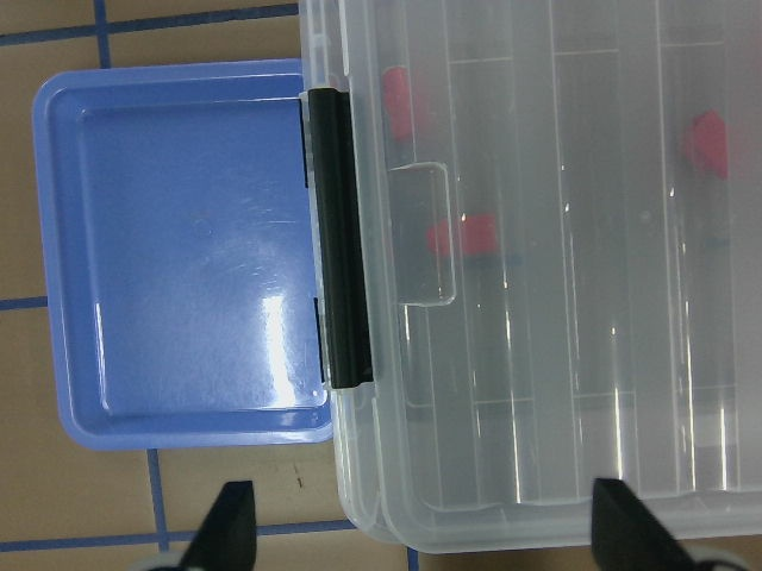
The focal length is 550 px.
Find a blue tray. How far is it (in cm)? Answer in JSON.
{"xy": [175, 202], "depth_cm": 50.3}
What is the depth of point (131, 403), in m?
0.516
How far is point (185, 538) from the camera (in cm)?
52.5
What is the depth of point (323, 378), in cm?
34.9
